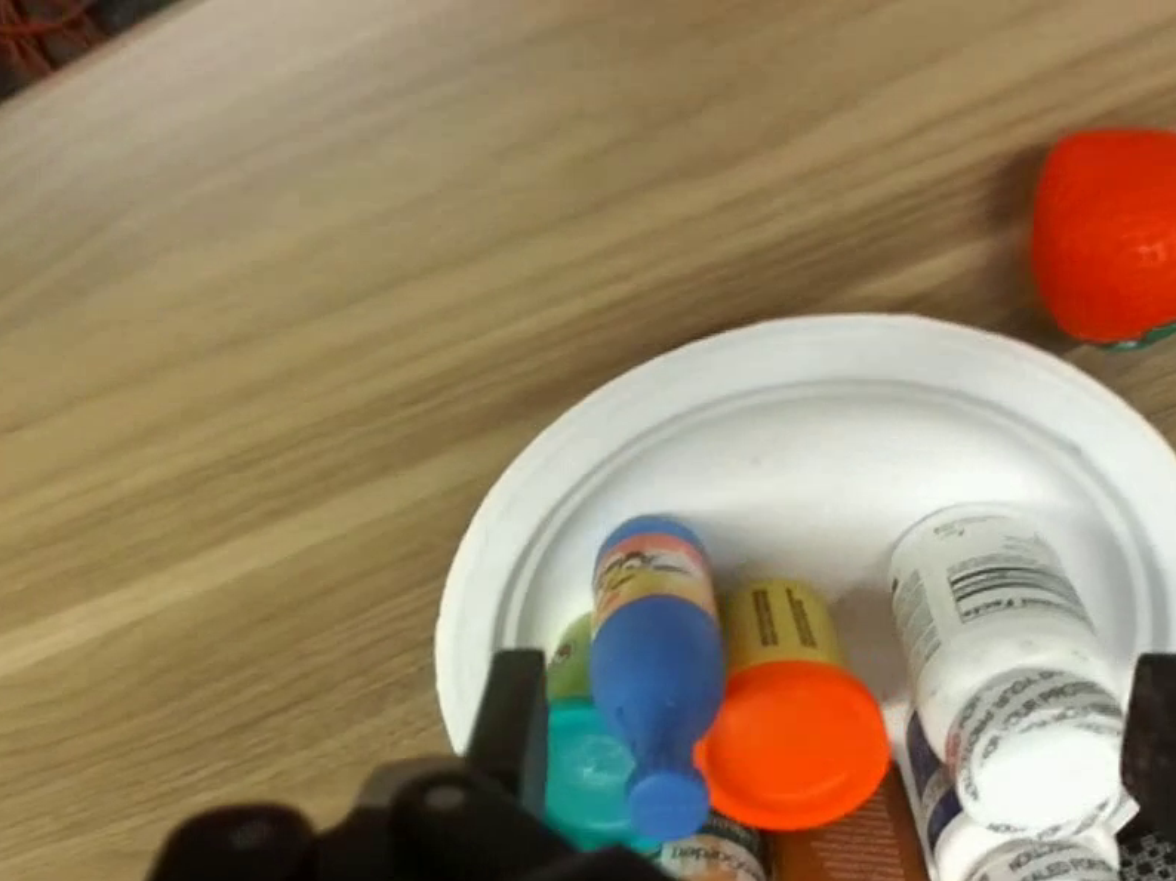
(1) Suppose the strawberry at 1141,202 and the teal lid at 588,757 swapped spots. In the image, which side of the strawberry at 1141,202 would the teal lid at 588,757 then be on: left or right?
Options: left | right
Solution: right
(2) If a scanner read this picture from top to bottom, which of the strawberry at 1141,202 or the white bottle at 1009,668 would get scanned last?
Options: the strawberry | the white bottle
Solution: the white bottle
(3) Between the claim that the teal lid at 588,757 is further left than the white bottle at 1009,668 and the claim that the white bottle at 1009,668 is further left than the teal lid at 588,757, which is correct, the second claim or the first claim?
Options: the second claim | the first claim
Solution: the first claim
